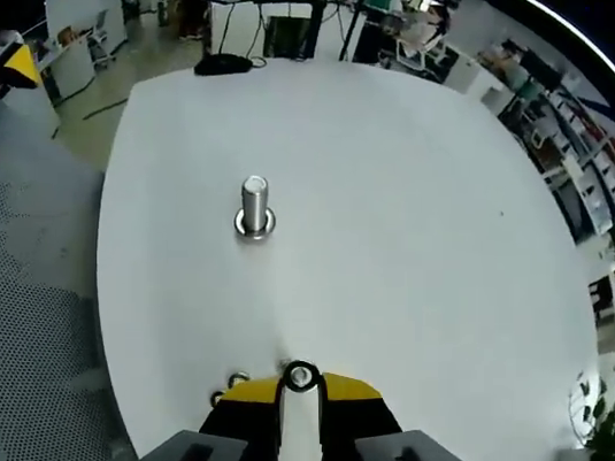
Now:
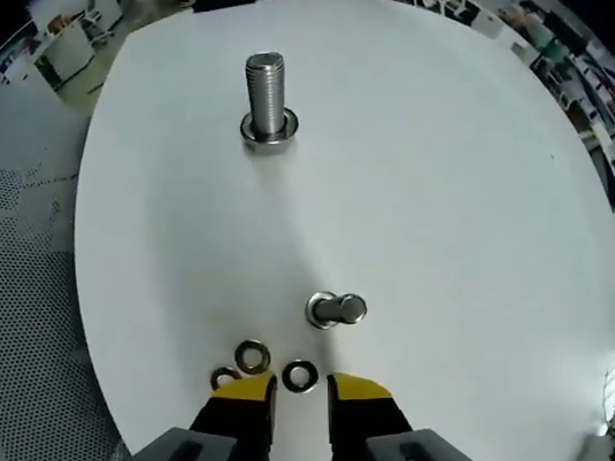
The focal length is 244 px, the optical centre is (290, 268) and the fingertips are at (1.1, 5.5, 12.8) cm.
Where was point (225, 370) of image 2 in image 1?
[220, 393]
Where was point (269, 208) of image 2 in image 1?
[253, 285]
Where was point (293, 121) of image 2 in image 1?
[272, 219]
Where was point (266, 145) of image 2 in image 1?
[252, 238]
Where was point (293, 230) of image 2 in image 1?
[270, 304]
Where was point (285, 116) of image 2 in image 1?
[267, 215]
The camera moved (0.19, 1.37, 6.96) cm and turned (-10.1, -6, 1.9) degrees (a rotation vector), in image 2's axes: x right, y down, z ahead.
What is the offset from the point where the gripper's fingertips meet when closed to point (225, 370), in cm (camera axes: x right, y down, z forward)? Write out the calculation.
Same point in image 1: (220, 393)
Lens distortion: too large to triangulate
Estimated depth ≈ 12.4 cm
Right of the camera ≈ -3.6 cm
Down from the camera ≈ 5.7 cm
From the fingertips = (right, down, depth) - fingertips = (-3.6, 5.7, 12.4) - (1.1, 5.5, 12.8) = (-4.7, 0.2, -0.4) cm
Between the fingers? maybe
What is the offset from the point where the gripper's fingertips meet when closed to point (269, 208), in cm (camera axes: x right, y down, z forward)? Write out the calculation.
Same point in image 1: (253, 285)
Lens distortion: small
Corrected for the turn = (253, 285) rotated by (10.1, 6, -1.9) degrees = (279, 243)
Shift in y = 243 - 208 = 35 px
Pixels from centre = 243 - 268 = -25 px
Depth = (focal length · move down - pixels from centre · move ahead) / shift = (244 · 1.37 - (-25) · 6.96) / 35 = (334.28 - (-174)) / 35 = 508.28 / 35 = 14.5 cm
Right of the camera = (x - centre x) · depth / focal length = (269 - 290) · 14.5 / 244 = -1.2 cm
Down from the camera = (y - centre y) · depth / focal length = (208 - 268) · 14.5 / 244 = -3.6 cm
From the fingertips = (right, down, depth) - fingertips = (-1.2, -3.6, 14.5) - (1.1, 5.5, 12.8) = (-2.3, -9.1, 1.7) cm
Between the fingers? no
